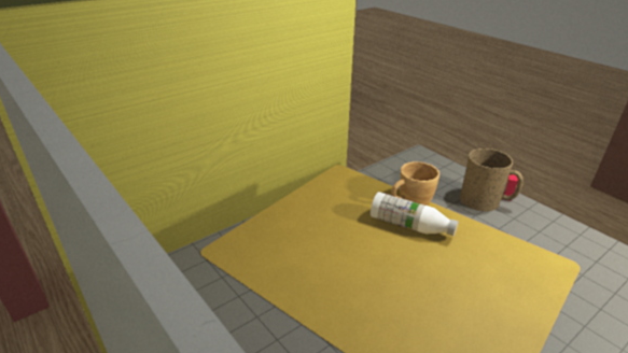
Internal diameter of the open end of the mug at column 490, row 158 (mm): 82 mm
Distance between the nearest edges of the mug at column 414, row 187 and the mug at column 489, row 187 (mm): 57 mm
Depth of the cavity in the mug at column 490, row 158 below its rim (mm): 102 mm
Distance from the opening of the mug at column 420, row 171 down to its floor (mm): 66 mm
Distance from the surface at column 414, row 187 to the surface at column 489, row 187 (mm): 151 mm
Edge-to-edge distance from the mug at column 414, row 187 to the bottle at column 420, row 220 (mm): 11 mm
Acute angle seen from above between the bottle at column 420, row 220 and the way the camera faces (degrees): 62 degrees
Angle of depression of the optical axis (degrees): 32 degrees
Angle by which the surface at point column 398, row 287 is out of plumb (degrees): 90 degrees
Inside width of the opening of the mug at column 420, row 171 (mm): 74 mm
